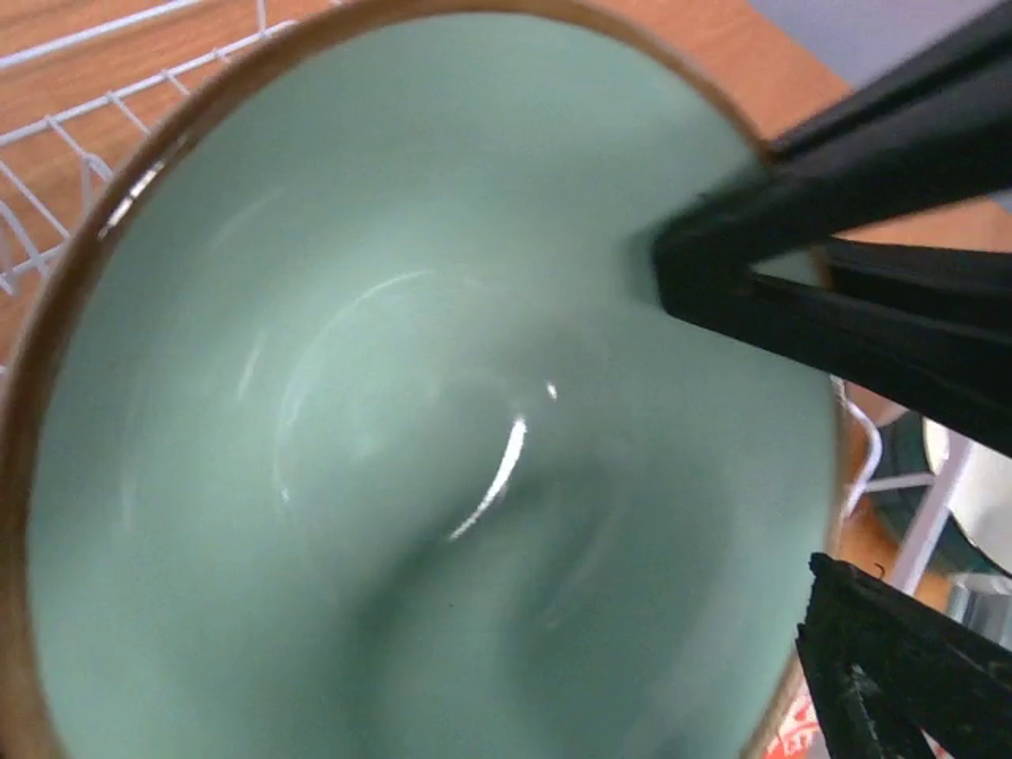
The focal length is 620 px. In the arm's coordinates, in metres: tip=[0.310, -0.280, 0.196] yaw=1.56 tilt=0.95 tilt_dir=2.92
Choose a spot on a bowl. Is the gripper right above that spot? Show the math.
Bowl: at (377, 475)
Going straight down, the gripper lands at: (467, 610)
Offset right in the picture ≈ -0.020 m
Offset up in the picture ≈ 0.022 m
Picture right, in the arm's axes = (cos(yaw), sin(yaw)) = (cos(1.56), sin(1.56)) = (0.011, 1.000)
Picture up, in the arm's axes = (-sin(yaw), cos(yaw)) = (-1.000, 0.011)
Move = offset right × picture right + offset up × picture up = -0.020 × (0.011, 1.000) + 0.022 × (-1.000, 0.011) = (-0.022, -0.020) m
New position = tip + move = (0.310, -0.280) + (-0.022, -0.020) = (0.288, -0.300) m
Length of the move = √((-0.022)² + (-0.020)²) = 0.030 m
Lined up (within 0.02 m)? 0.030 ≥ 0.02, so no
